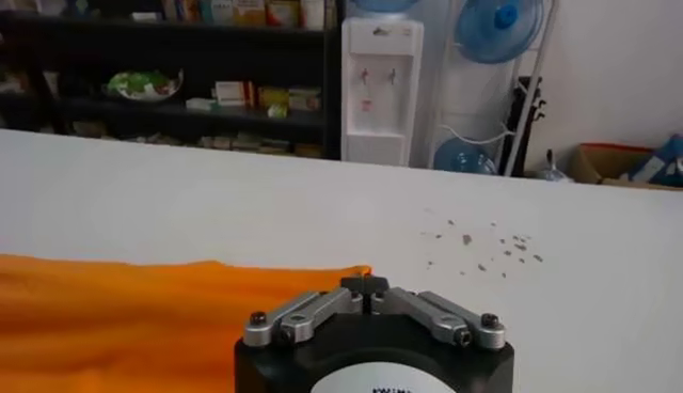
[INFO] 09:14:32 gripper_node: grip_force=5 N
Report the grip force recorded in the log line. The recorded grip force is 5 N.
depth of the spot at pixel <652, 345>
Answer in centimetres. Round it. Maybe 27 cm.
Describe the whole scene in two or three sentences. A gripper with metal linkages reaches over a white table, its closed jaws at the edge of a piece of orange fabric. Small dark marks are scattered on the table to the right. Behind it are dark shelves holding assorted items, a white water dispenser, large blue water bottles on a rack and an open cardboard box.
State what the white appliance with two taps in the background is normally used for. It is normally used for dispensing drinking water.
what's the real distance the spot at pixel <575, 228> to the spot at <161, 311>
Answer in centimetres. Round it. Straight line: 43 cm.
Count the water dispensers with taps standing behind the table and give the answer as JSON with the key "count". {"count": 1}
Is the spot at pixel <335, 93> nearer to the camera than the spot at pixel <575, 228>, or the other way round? Going with the spot at pixel <575, 228>.
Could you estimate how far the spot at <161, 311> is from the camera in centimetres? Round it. The spot at <161, 311> sits about 28 cm away.
